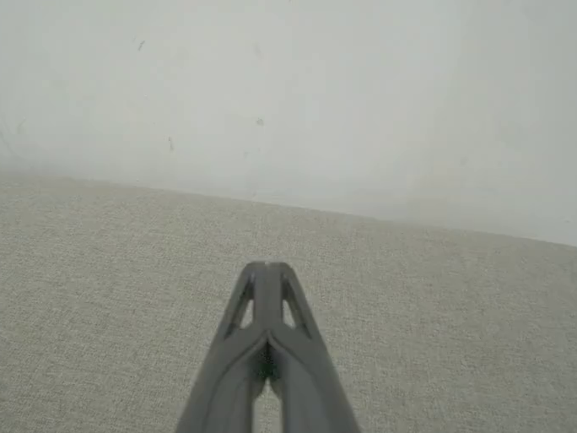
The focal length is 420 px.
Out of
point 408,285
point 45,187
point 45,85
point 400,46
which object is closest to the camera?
point 408,285

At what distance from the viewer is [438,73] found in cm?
49.4

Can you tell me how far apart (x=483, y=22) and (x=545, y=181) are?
216 millimetres

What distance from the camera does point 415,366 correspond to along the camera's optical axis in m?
0.27

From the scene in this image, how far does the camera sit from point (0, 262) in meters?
0.31

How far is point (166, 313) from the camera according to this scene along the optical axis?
282 mm

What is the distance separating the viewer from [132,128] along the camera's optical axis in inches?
22.83

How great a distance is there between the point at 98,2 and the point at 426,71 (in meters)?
0.40

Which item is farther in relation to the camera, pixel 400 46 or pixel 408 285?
pixel 400 46

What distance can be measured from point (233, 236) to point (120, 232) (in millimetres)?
102

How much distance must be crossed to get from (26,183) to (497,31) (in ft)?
1.77

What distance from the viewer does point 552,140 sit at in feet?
1.69

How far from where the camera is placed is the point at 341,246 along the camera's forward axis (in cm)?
38.5

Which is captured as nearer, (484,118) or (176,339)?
(176,339)

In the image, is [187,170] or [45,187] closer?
[45,187]

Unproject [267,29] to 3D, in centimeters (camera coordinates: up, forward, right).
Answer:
(21.5, 49.5, -2.5)

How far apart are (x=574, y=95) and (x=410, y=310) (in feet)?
1.16

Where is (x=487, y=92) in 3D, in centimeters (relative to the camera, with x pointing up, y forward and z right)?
(14.3, 49.7, 22.9)

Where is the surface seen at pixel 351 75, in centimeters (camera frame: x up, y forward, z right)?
(16.6, 50.8, 7.4)

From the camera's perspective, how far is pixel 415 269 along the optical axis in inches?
14.37

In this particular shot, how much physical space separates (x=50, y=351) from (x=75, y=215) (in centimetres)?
17.5

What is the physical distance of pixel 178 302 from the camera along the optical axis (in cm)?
29.4

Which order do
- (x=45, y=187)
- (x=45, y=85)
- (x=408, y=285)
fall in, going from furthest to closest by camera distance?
(x=45, y=85), (x=45, y=187), (x=408, y=285)
